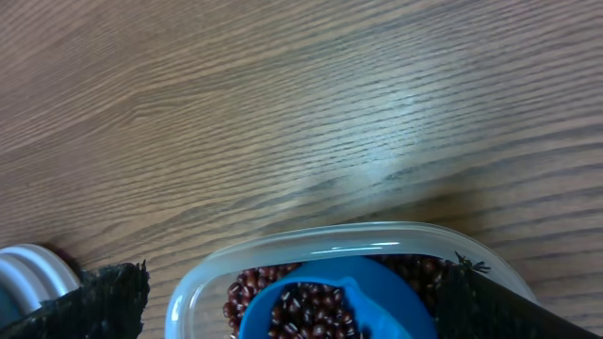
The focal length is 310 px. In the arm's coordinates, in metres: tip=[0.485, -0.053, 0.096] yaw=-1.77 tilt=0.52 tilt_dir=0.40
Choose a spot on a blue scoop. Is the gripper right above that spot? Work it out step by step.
Blue scoop: pixel (390, 312)
Spot straight below the gripper: (321, 254)
Gap right in the image ≈ 0.027 m
Gap up in the image ≈ -0.017 m
Image right, in the arm's axes = (cos(yaw), sin(yaw)) = (cos(-1.77), sin(-1.77)) = (-0.198, -0.980)
Image up, in the arm's axes = (-sin(yaw), cos(yaw)) = (0.980, -0.198)
Move = gap right × image right + gap up × image up = 0.027 × (-0.198, -0.980) + (-0.017) × (0.980, -0.198) = (-0.022, -0.023) m
Goal = tip + move = (0.485, -0.053) + (-0.022, -0.023) = (0.463, -0.076) m
Length of the move = √((-0.022)² + (-0.023)²) = 0.032 m
Lined up (within 0.02 m)? 0.032 ≥ 0.02, so no
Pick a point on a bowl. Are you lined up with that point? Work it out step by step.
Bowl: pixel (195, 321)
Spot straight below the gripper: (321, 254)
Gap right in the image ≈ -0.068 m
Gap up in the image ≈ -0.042 m
Image right, in the arm's axes = (cos(yaw), sin(yaw)) = (cos(-1.77), sin(-1.77)) = (-0.198, -0.980)
Image up, in the arm's axes = (-sin(yaw), cos(yaw)) = (0.980, -0.198)
Move = gap right × image right + gap up × image up = -0.068 × (-0.198, -0.980) + (-0.042) × (0.980, -0.198) = (-0.028, 0.075) m
Goal = tip + move = (0.485, -0.053) + (-0.028, 0.075) = (0.457, 0.022) m
Length of the move = √((-0.028)² + 0.075²) = 0.080 m
Lined up (within 0.02 m)? 0.080 ≥ 0.02, so no
